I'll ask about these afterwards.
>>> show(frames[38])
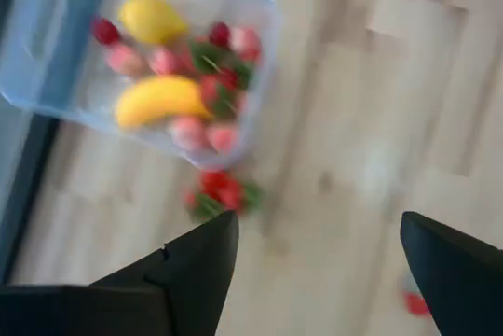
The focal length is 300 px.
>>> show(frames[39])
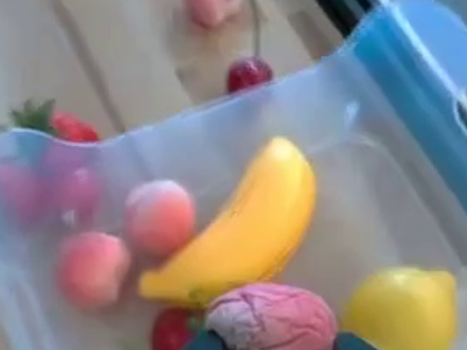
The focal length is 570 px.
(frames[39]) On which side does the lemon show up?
right
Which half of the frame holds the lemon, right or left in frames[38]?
left
